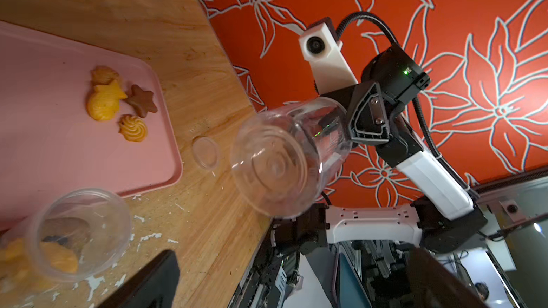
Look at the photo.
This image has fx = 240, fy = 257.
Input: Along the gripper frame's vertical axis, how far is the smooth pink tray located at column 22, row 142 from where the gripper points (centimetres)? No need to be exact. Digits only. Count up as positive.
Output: -4
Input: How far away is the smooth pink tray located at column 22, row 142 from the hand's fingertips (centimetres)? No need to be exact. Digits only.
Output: 34
